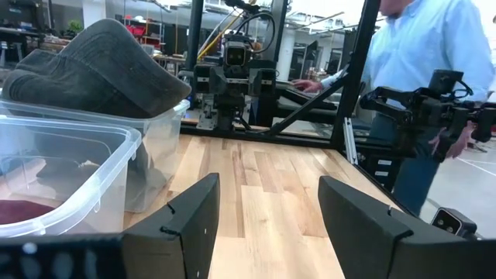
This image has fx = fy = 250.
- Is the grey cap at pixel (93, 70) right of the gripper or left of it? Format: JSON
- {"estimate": "left"}
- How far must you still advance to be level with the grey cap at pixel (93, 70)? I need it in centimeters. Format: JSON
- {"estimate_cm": 21.9}
